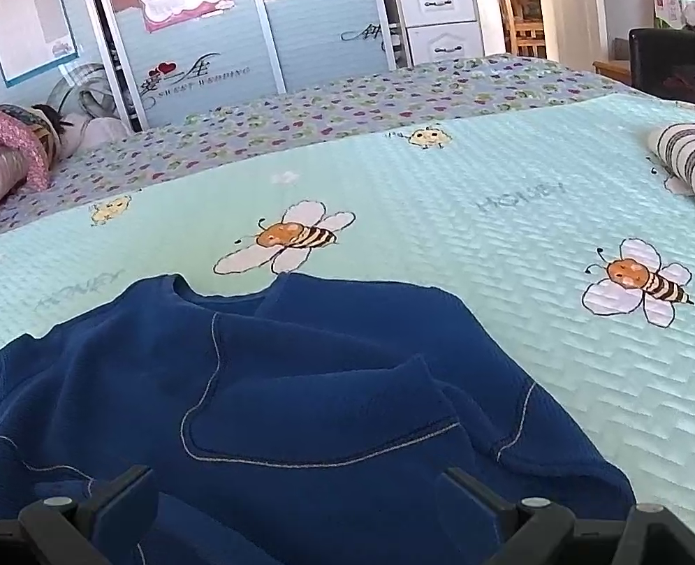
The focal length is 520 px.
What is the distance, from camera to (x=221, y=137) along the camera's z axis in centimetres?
120.1

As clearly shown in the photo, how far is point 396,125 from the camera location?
990 mm

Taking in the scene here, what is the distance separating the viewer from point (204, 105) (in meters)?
2.335

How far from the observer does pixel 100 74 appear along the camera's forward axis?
85.02 inches

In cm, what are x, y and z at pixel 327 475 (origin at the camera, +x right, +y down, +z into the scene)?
(-1.0, 10.9, 28.0)

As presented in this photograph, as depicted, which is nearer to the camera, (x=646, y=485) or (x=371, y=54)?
(x=646, y=485)

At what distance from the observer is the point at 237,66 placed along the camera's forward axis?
227.9 centimetres

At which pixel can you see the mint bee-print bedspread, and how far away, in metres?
(578,342), 0.368 metres

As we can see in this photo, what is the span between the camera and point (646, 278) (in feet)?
1.385

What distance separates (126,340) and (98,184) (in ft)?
2.625

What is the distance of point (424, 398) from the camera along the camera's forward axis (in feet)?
0.938

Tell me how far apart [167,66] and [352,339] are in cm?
227.9

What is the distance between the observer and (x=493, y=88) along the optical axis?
1.169m

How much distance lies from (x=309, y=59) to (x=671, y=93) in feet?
5.205

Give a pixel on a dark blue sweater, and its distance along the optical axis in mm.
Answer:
(270, 412), 330 mm

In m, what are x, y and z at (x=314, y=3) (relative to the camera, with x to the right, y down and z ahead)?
(-0.124, -1.318, 2.198)

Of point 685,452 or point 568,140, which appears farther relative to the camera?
point 568,140

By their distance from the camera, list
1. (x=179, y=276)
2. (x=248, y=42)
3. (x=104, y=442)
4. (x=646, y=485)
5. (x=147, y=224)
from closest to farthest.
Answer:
(x=646, y=485), (x=104, y=442), (x=179, y=276), (x=147, y=224), (x=248, y=42)

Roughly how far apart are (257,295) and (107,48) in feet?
7.280
